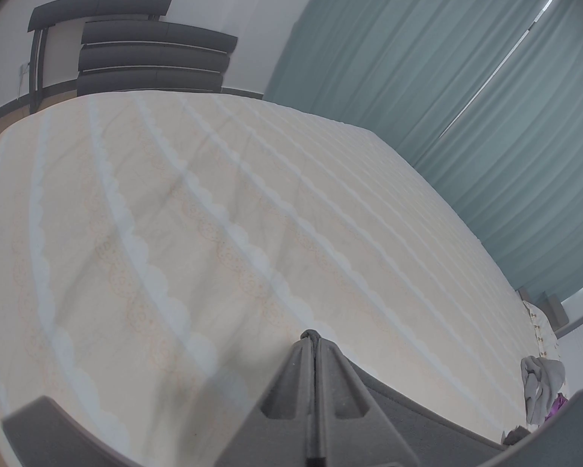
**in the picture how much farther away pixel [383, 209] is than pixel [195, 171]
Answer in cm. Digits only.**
13.9

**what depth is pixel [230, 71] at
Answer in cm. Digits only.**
141.9

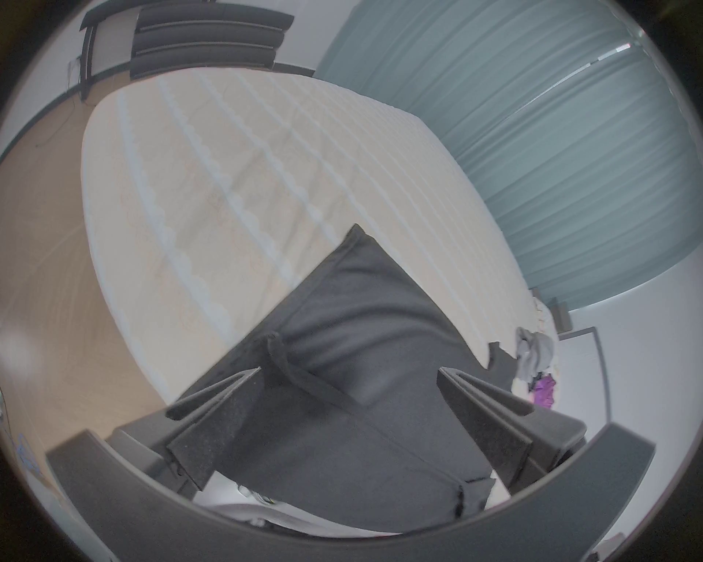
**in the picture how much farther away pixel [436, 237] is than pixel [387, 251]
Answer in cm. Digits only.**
10.5

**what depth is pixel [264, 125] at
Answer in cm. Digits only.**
22.4

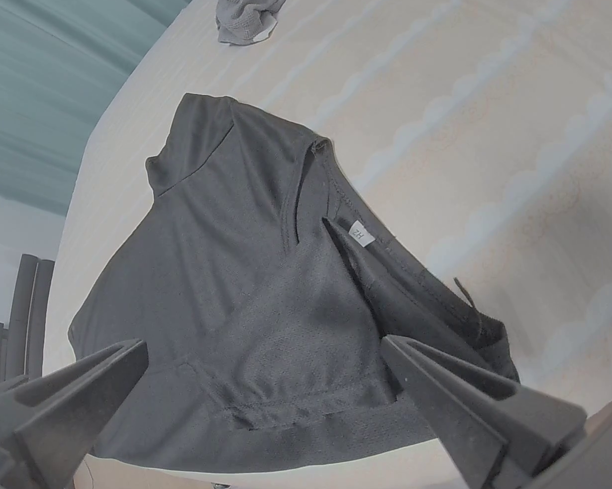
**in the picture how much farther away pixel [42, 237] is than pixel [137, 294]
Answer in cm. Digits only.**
125.9

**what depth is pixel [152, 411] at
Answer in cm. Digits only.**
21.9

